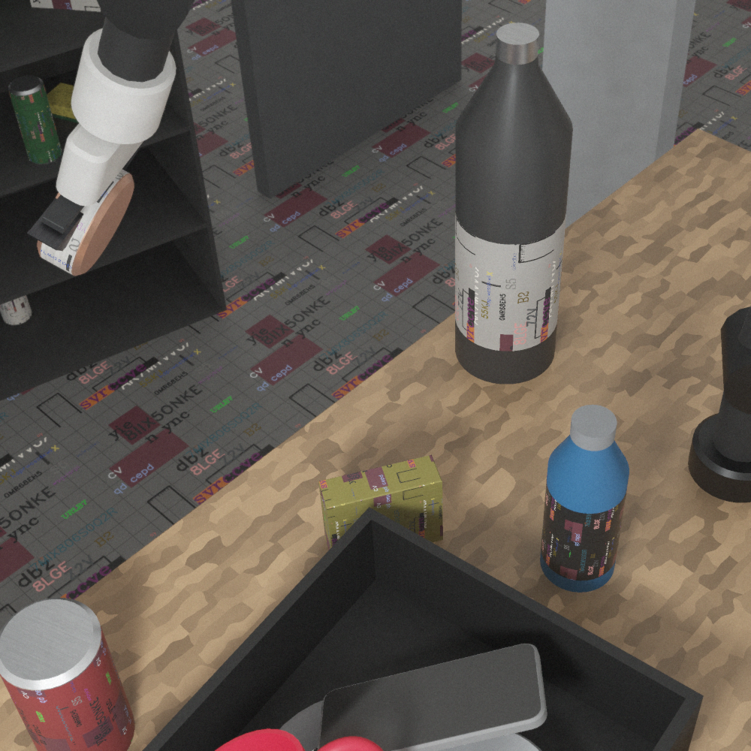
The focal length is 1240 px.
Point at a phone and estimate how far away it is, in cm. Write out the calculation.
Pixel: (441, 703)
Edges: (319, 734), (542, 683)
Apparent size = √((542 - 319)² + (734 - 683)²) = 229 px
Actual size ≈ 14.6 cm
Distance from the camera = focal length · actual size / apparent size = 1240 · 14.6 / 229 = 79.1 cm
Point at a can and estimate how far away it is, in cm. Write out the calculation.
Pixel: (64, 678)
Edges: (12, 701), (114, 664)
Apparent size = √((114 - 12)² + (701 - 664)²) = 109 px
Actual size ≈ 6.5 cm
Distance from the camera = focal length · actual size / apparent size = 1240 · 6.5 / 109 = 73.9 cm
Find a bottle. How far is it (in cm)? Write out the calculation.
Pixel: (510, 215)
Edges: (455, 203), (566, 203)
Apparent size = 566 - 455 = 111 px
Actual size ≈ 8.6 cm
Distance from the camera = focal length · actual size / apparent size = 1240 · 8.6 / 111 = 96.1 cm
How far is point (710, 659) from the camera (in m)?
0.869
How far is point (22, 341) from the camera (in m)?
2.266
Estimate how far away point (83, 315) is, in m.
2.309
